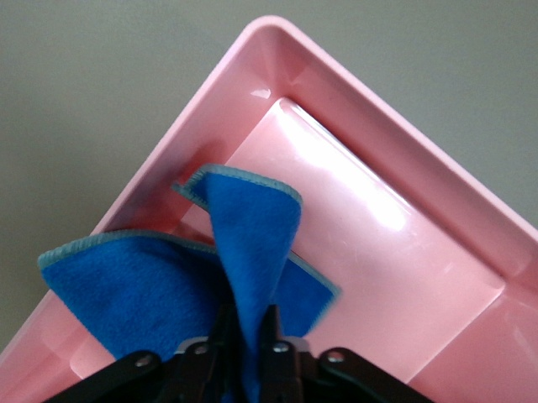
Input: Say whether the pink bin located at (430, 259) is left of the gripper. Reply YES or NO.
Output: NO.
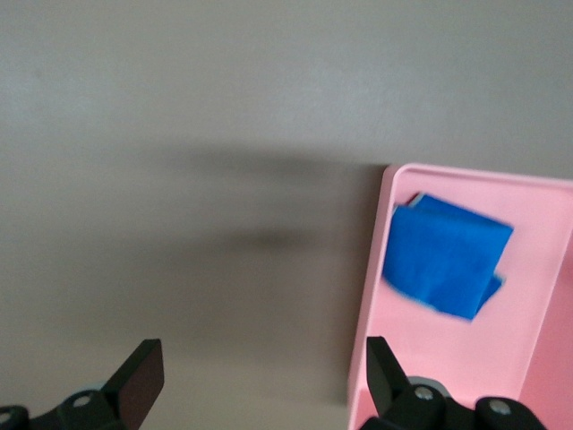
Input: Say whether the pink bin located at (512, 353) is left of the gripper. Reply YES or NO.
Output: NO.
